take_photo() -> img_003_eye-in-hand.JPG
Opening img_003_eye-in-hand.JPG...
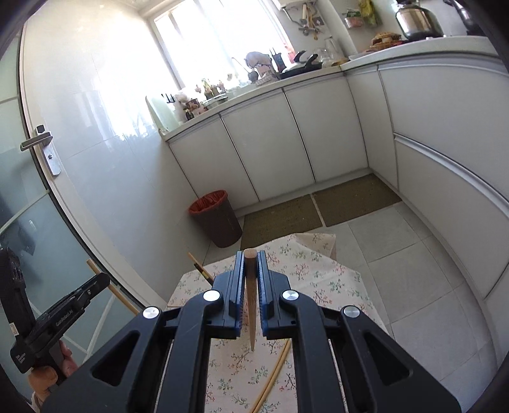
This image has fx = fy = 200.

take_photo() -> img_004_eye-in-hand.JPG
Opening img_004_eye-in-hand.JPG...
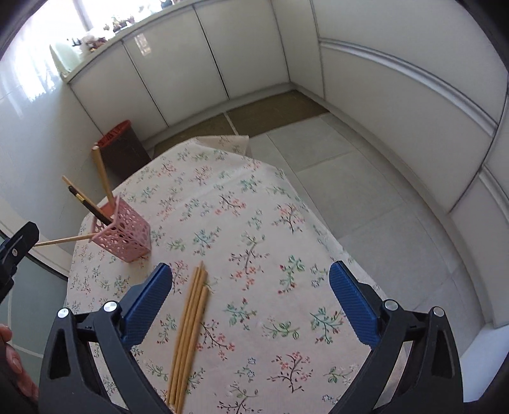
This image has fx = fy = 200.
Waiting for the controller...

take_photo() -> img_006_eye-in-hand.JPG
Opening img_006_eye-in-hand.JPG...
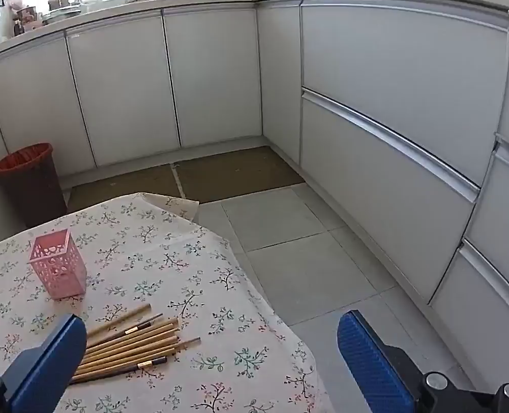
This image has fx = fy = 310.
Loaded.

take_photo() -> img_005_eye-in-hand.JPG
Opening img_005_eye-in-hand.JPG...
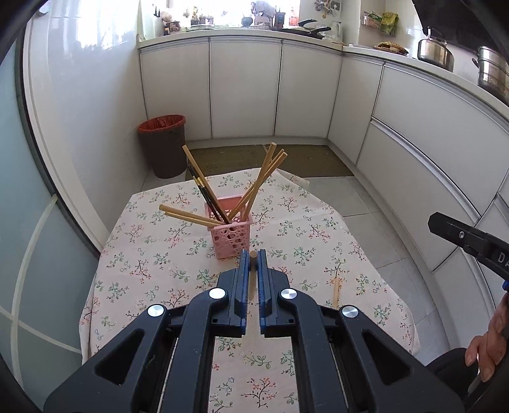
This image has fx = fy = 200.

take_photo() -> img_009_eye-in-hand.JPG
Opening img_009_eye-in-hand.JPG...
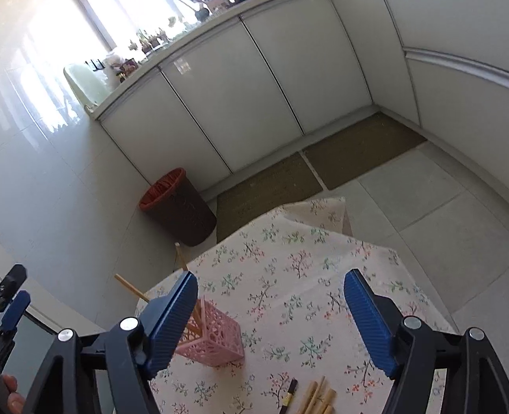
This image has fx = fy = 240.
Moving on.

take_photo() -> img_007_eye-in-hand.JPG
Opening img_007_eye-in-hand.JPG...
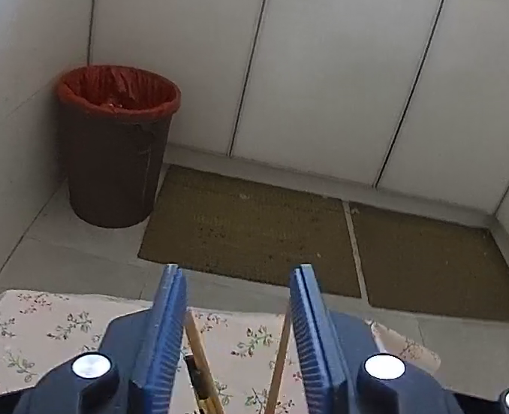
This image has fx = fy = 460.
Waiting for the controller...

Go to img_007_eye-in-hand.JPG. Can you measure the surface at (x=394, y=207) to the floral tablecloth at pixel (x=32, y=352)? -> 1072 millimetres.
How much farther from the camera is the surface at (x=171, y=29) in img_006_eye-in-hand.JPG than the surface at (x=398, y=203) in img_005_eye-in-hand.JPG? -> 378 millimetres.
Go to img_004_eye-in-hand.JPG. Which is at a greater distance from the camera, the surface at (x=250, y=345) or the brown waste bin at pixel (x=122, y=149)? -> The brown waste bin at pixel (x=122, y=149).
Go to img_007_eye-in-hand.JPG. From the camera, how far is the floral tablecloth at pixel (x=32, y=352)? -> 429 millimetres.
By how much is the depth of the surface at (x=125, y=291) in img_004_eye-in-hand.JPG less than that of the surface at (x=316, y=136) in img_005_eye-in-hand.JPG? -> 995 millimetres.
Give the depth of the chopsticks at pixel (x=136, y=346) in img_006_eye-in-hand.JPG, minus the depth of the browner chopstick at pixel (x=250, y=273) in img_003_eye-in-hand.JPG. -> 280 millimetres.
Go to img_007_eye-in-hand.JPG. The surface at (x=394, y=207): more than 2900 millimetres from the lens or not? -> No.
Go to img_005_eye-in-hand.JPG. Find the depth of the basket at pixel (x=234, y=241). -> 356 millimetres.
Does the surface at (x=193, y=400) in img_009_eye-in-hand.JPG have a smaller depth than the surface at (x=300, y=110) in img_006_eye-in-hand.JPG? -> Yes.
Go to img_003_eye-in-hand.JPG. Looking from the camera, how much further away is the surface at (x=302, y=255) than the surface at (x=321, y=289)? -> 114 millimetres.
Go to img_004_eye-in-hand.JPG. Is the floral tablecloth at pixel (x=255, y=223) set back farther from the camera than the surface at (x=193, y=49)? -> No.
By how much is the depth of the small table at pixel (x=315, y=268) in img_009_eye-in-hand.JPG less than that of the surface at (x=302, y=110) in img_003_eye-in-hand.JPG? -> 617 millimetres.
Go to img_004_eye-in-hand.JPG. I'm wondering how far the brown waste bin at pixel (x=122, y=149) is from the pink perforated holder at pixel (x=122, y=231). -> 752 millimetres.
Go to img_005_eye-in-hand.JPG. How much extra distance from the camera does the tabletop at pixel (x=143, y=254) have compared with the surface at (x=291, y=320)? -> 306 millimetres.
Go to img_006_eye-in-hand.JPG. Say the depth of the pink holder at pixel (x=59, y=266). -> 432 millimetres.
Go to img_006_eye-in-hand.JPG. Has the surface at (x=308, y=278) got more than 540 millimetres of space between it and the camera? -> Yes.
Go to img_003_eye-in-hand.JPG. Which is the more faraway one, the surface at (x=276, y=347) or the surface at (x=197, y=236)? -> The surface at (x=197, y=236).
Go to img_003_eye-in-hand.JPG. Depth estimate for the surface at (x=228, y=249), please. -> 1189 millimetres.
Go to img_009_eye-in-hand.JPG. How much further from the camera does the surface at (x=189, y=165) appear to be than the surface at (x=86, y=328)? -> 740 millimetres.
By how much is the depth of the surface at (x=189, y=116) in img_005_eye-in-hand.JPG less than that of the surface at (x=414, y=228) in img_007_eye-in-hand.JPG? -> 217 millimetres.
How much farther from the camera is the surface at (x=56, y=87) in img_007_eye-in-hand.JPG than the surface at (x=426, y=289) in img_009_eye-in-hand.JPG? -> 449 millimetres.
